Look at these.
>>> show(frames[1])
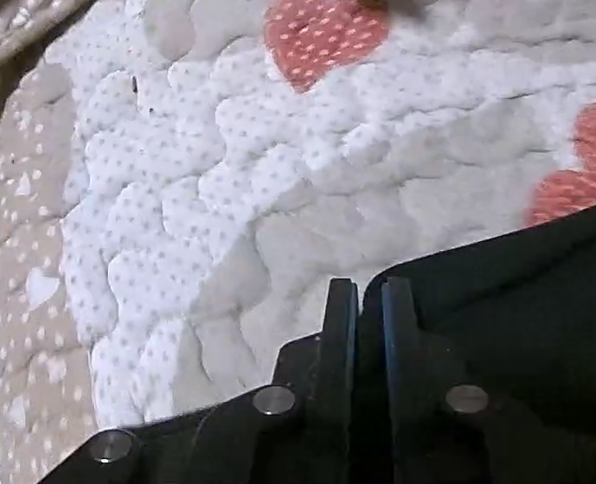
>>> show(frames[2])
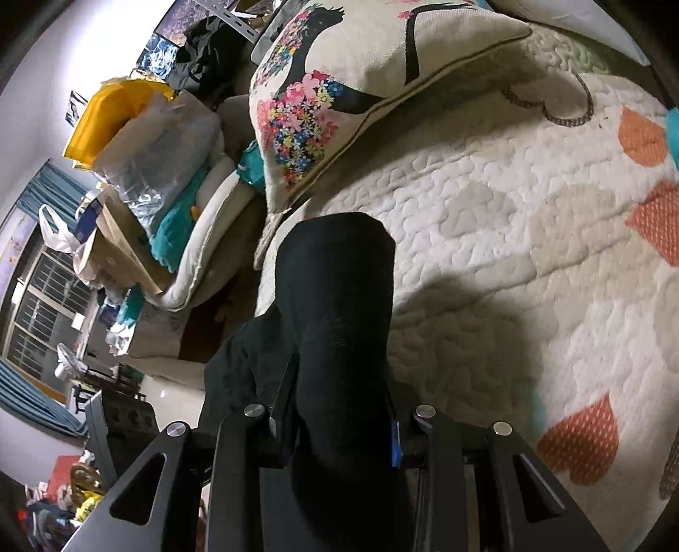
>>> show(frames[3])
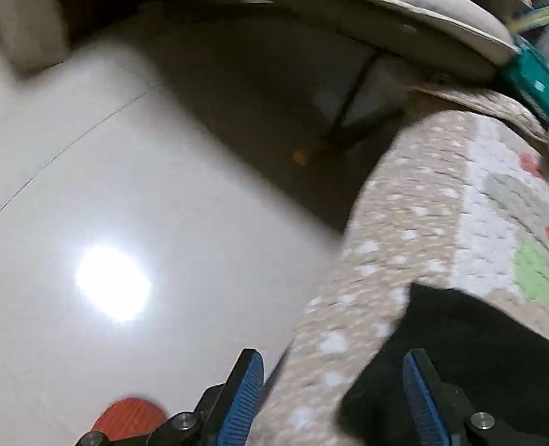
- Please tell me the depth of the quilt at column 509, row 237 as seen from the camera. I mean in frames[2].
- From the lens, the quilt at column 509, row 237 is about 16.9 centimeters away.
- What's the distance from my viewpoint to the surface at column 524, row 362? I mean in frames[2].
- The range from the camera to the surface at column 524, row 362 is 13.6 centimeters.
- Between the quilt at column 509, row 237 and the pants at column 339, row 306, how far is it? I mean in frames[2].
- The distance from the pants at column 339, row 306 to the quilt at column 509, row 237 is 15.4 centimeters.
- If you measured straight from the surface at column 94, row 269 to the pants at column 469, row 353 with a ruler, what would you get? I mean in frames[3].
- The vector from the surface at column 94, row 269 to the pants at column 469, row 353 has a length of 53.2 centimeters.
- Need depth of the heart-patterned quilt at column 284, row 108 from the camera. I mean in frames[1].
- The depth of the heart-patterned quilt at column 284, row 108 is 16.6 centimeters.
